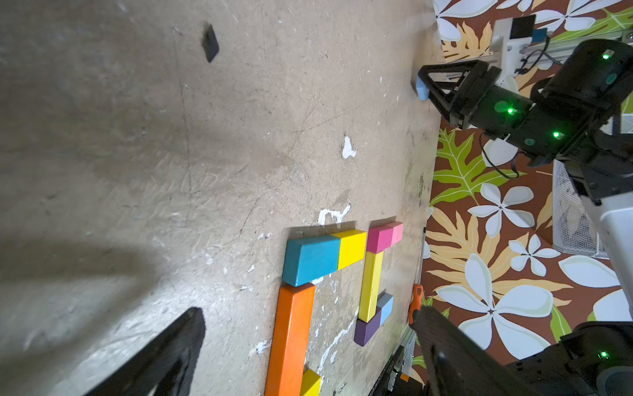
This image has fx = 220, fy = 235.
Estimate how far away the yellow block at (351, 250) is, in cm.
23.3
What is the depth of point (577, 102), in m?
0.265
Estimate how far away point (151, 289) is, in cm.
10.0
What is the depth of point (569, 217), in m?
0.509
